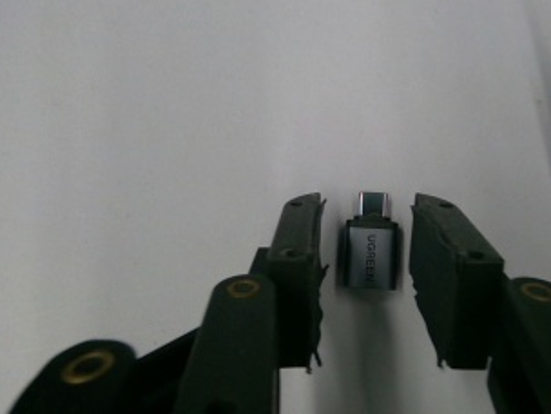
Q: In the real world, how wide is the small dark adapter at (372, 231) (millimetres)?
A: For the small dark adapter at (372, 231), the width is 14mm.
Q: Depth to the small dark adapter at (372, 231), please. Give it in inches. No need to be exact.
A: From where the picture was taken, the small dark adapter at (372, 231) is about 4in away.
